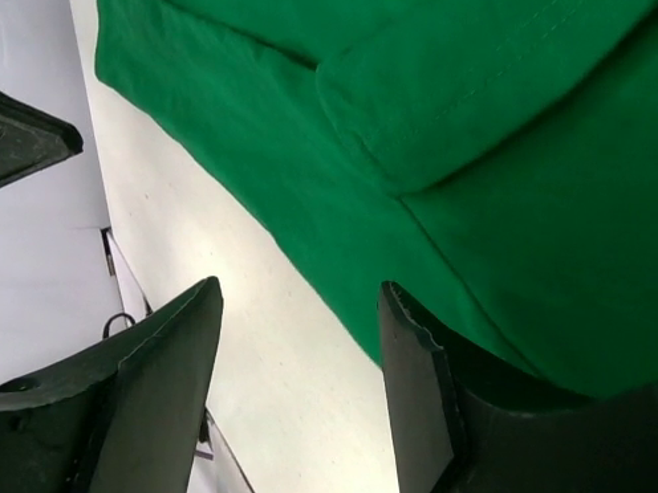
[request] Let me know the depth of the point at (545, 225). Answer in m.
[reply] 0.14m
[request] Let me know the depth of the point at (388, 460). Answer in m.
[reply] 0.27m
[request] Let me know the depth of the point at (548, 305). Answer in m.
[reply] 0.15m
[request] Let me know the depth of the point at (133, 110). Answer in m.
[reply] 0.51m
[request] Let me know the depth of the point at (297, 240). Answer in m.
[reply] 0.26m
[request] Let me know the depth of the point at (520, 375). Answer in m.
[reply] 0.08m
